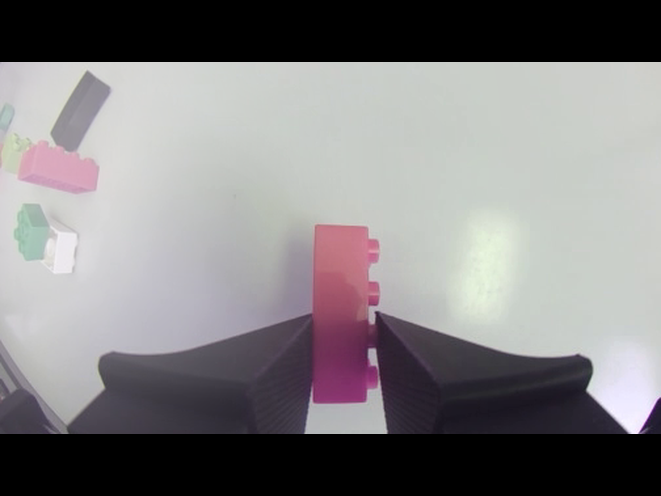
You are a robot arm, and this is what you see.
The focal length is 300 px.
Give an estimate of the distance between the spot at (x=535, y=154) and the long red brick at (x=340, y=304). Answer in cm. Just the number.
14.1
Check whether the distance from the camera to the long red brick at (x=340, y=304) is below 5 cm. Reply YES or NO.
NO.
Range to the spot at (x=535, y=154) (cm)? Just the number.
13.8
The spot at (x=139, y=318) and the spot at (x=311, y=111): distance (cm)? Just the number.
16.6
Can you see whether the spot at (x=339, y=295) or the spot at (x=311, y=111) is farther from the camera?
spot at (x=311, y=111)
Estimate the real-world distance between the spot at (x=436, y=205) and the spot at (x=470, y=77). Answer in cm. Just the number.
8.6
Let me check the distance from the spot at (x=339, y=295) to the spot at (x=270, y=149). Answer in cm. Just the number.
8.8
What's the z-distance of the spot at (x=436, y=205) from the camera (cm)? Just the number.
14.5
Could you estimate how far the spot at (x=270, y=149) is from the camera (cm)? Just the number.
15.4
